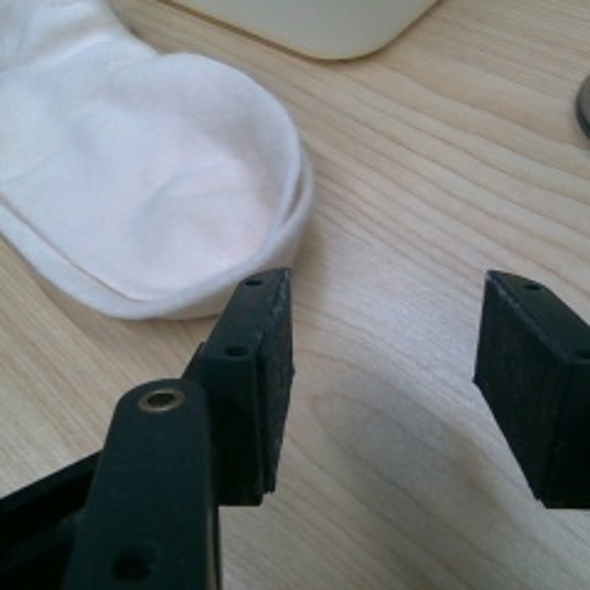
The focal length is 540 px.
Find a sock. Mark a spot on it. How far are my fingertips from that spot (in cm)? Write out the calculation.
Where the fingertips would meet: at (385, 325), depth ≈ 11.2 cm
Sock: at (116, 148), depth ≈ 17.0 cm
Ahead = object depth - fingertip depth = 17.0 - 11.2 = 5.8 cm
Right of the fingertips ≈ -8.1 cm
Down from the fingertips ≈ -5.3 cm
Straight-line distance = √(ahead² + right² + down²) = √(5.8² + (-8.1)² + (-5.3)²) = 11.3 cm
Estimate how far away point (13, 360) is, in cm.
14.1
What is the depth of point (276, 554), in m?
0.109
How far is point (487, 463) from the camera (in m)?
0.115
